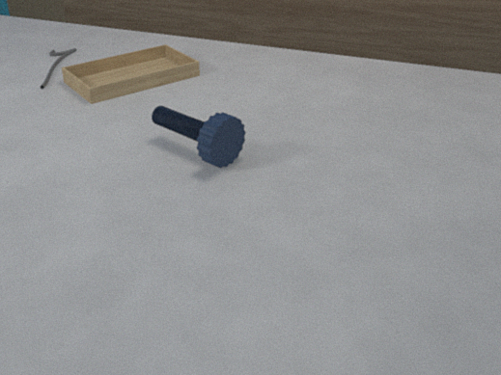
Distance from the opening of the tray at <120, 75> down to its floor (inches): 0.7
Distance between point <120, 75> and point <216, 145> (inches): 10.5
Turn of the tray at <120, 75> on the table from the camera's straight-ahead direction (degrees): 53
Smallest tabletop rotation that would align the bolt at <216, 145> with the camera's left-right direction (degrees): 40
